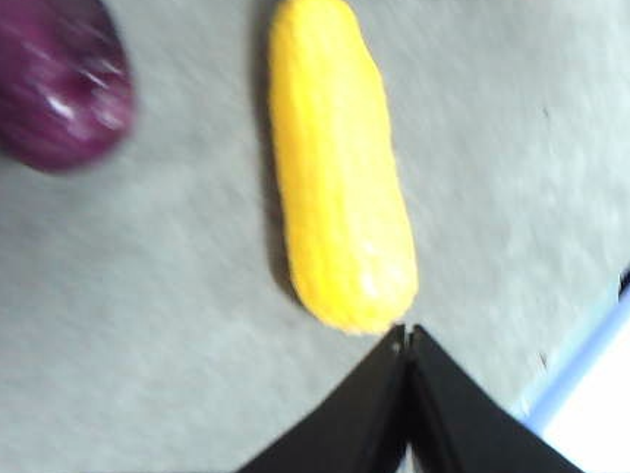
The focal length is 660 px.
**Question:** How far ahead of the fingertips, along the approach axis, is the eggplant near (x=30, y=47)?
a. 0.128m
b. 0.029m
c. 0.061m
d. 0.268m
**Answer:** c. 0.061m

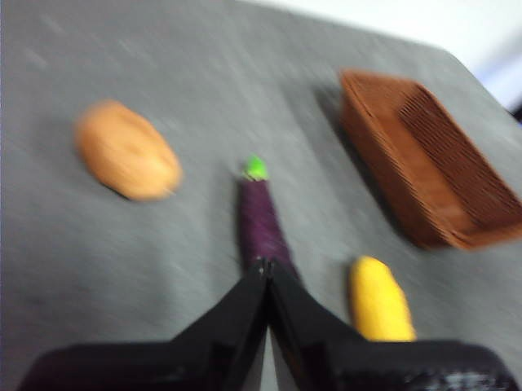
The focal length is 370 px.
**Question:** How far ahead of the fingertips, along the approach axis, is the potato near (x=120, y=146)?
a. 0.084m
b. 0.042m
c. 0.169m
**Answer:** c. 0.169m

